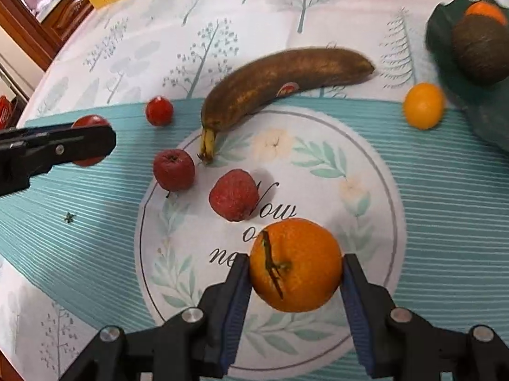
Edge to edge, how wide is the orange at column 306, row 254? 0.038 m.
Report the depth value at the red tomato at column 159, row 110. 0.225 m.
